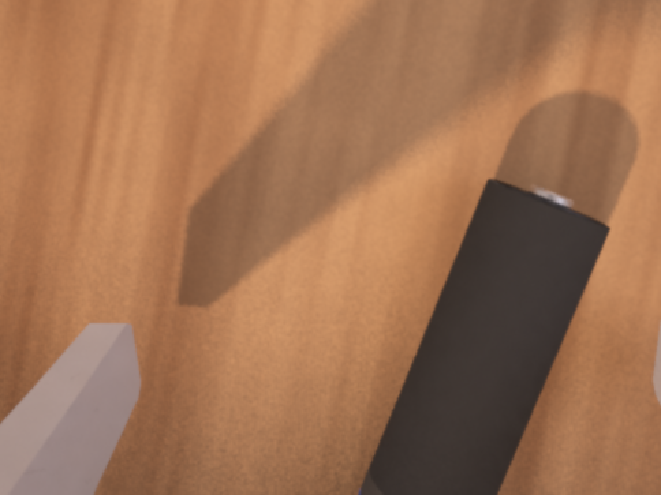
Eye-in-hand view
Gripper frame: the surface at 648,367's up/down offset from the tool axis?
0.2 inches down
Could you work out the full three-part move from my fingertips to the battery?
0.5 inches to the right; 0.3 inches up; 0.3 inches back
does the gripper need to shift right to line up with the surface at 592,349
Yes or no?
yes
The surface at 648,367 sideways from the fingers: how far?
1.5 inches to the right
